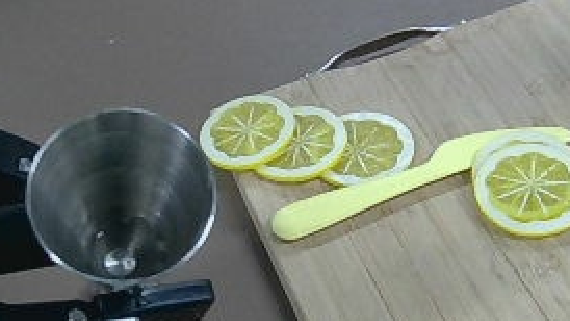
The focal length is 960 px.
the jigger grip opening (cm): 4.8
